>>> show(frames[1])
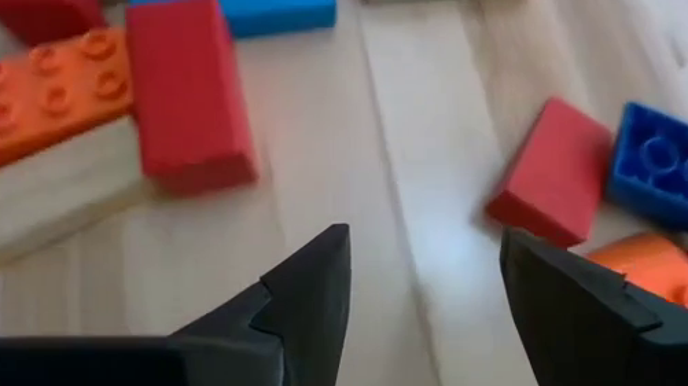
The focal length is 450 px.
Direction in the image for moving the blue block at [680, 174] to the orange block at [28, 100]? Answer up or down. Up
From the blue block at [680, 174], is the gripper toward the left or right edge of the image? Left
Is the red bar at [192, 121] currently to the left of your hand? Yes
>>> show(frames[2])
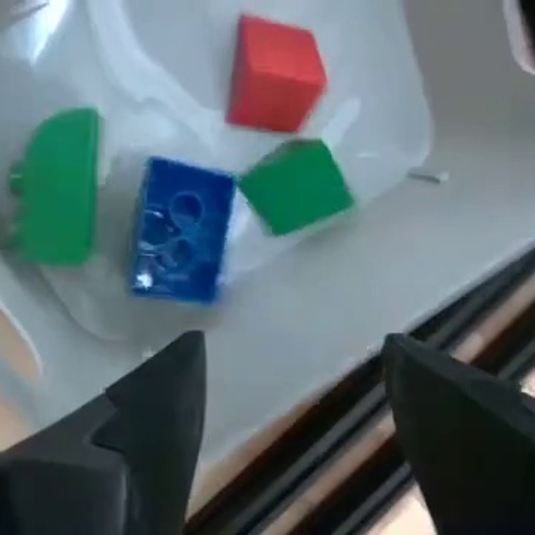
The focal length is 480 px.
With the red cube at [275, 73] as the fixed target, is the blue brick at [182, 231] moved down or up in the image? Up
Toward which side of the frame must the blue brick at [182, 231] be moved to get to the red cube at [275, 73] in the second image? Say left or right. Right
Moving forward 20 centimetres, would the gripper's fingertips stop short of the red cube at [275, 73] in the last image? No
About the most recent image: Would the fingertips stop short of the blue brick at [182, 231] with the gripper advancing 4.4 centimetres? Yes
